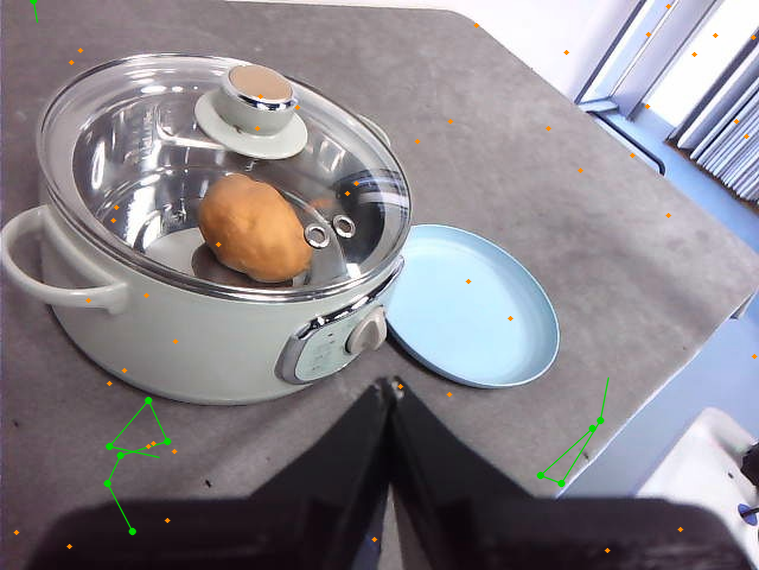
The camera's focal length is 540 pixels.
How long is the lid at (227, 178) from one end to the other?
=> 23.8 centimetres end to end.
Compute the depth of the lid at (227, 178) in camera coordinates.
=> 40.8 centimetres.
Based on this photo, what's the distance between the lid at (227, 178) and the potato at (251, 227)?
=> Estimated: 5.7 centimetres.
